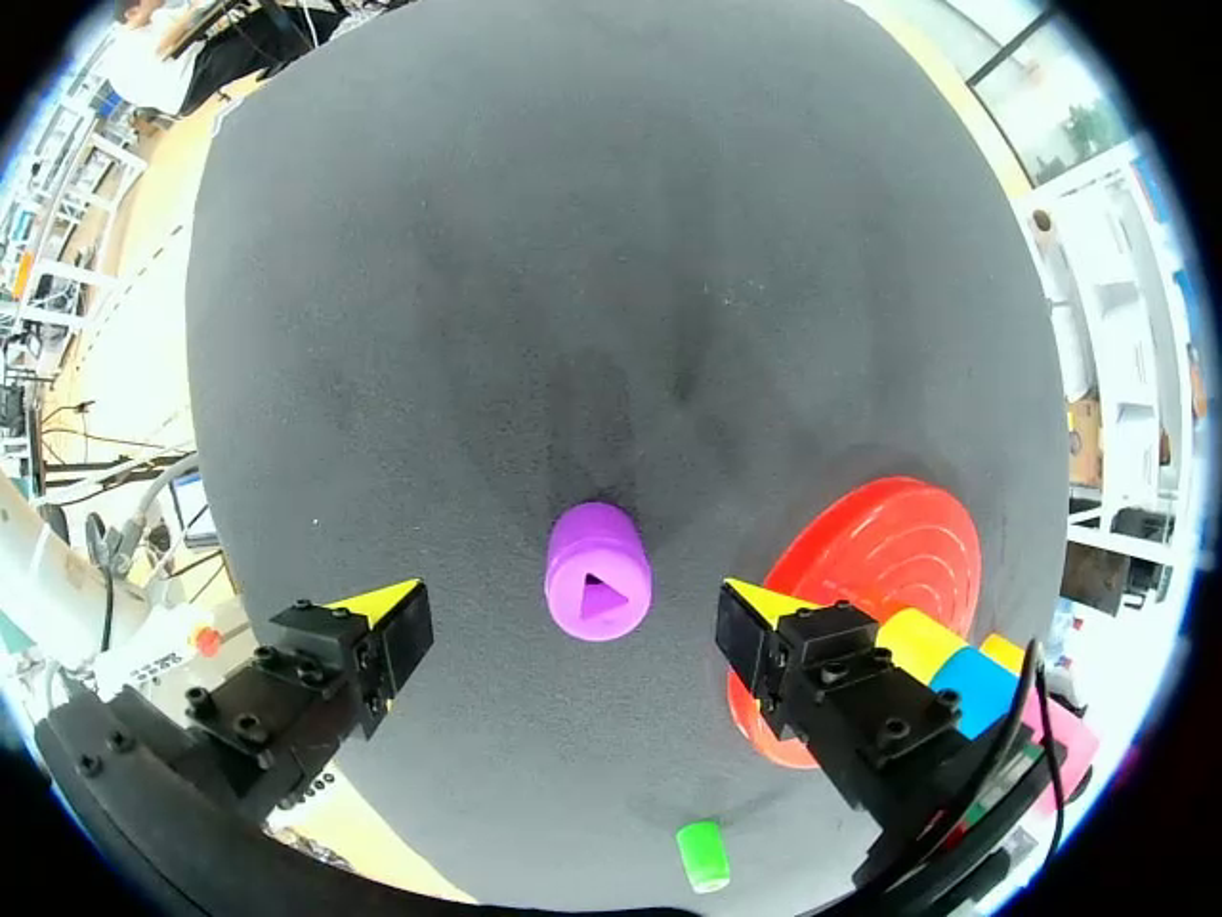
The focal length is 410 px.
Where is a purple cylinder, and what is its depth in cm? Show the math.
Position in the image: (596, 570)
Opposite edges: (545, 572), (652, 572)
Size in the image = 652 - 545 = 107 px
Real size ~ 3.0 cm
Depth = focal length * real size / size in the image = 410 * 3.0 / 107 = 11.5 cm
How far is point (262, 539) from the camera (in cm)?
15.7
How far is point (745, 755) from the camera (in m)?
0.164
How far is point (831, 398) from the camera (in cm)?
15.6
